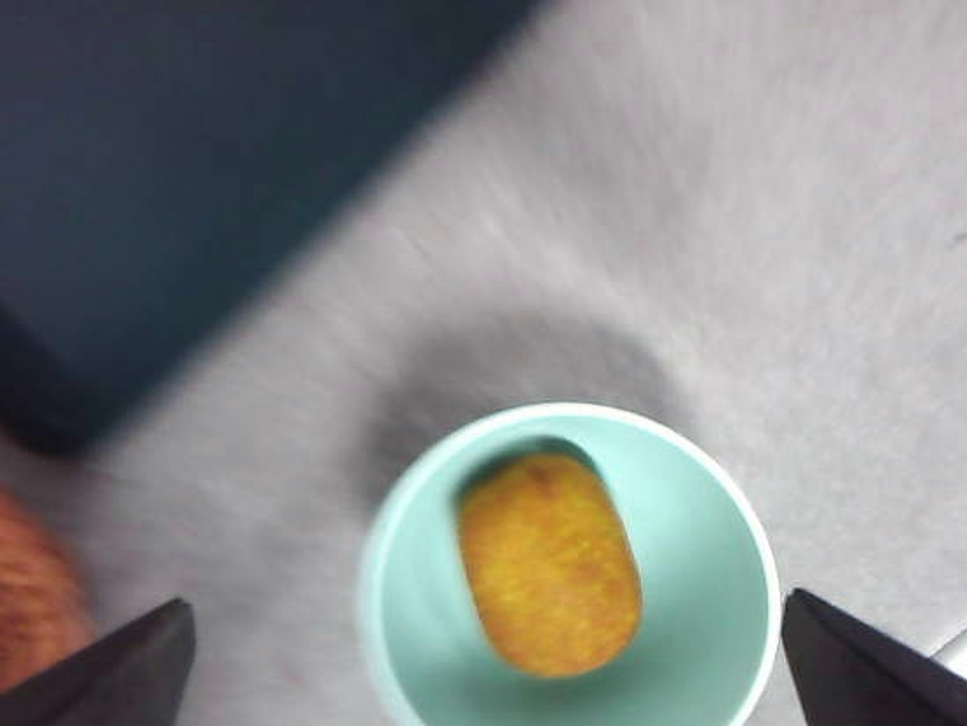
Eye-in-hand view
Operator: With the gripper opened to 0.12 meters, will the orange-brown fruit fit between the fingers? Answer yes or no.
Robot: yes
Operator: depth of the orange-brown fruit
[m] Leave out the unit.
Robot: 0.252
